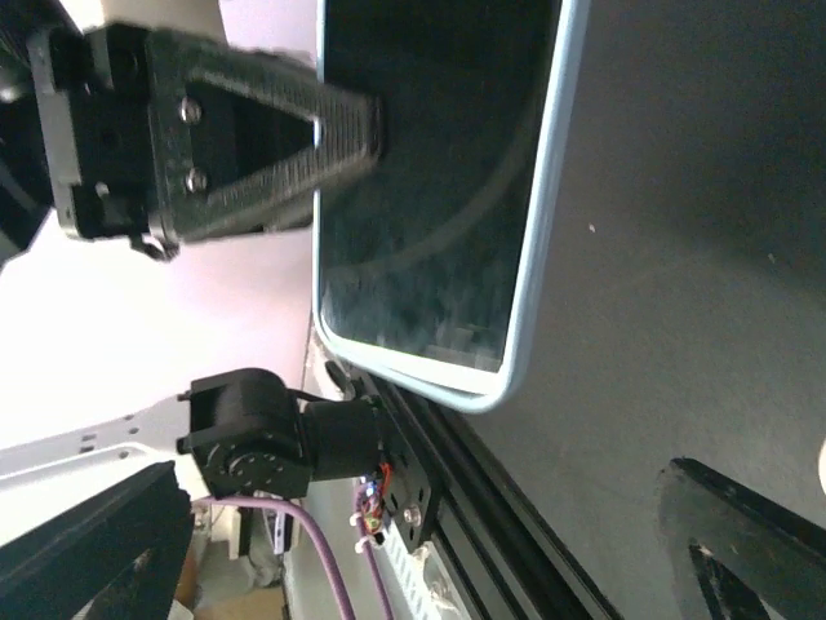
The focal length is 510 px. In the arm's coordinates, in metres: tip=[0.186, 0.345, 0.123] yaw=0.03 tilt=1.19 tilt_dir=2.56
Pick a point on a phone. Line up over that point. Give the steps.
Phone: pixel (431, 246)
Spot straight below the gripper: (791, 443)
Error right in the picture: about -0.030 m
Error up in the picture: about 0.055 m
Picture right, in the arm's axes = (cos(yaw), sin(yaw)) = (cos(0.03), sin(0.03)) = (1.000, 0.030)
Picture up, in the arm's axes = (-sin(yaw), cos(yaw)) = (-0.030, 1.000)
Move = error right * picture right + error up * picture up = -0.030 * (1.000, 0.030) + 0.055 * (-0.030, 1.000) = (-0.032, 0.054) m
New position = tip + move = (0.186, 0.345) + (-0.032, 0.054) = (0.154, 0.399) m
Length of the move = sqrt((-0.032)^2 + 0.054^2) = 0.063 m
Lined up already (within 0.02 m)? 0.063 >= 0.02, so no
